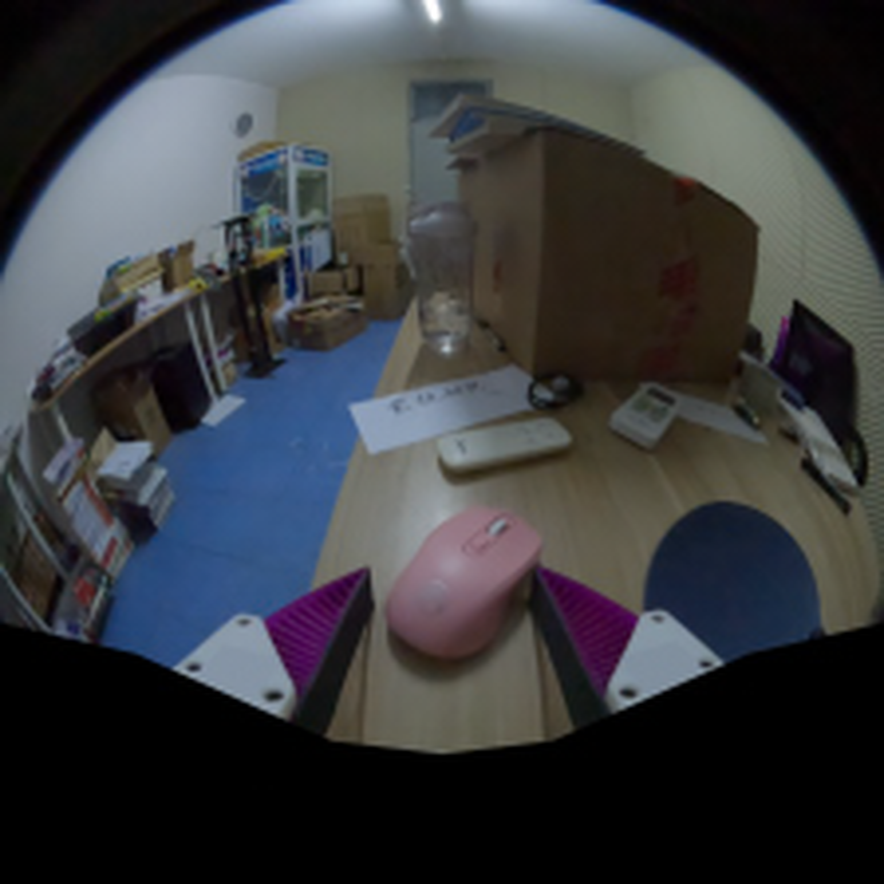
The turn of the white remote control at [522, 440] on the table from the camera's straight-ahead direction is 75°.
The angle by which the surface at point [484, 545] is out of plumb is 83°.
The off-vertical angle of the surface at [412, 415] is 89°.
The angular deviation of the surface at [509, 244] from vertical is 1°.
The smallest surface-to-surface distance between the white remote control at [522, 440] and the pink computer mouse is 3.2 inches.
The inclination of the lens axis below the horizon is 38°.
